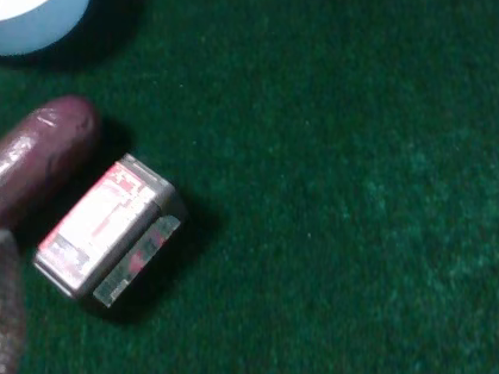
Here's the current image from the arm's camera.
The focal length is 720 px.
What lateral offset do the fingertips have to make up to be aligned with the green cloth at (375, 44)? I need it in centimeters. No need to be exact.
right 7 cm

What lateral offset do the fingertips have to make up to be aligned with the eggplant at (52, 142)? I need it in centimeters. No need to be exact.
left 13 cm

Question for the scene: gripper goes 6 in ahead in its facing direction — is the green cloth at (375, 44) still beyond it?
yes

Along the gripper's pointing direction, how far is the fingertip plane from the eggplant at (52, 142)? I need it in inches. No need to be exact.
11 in

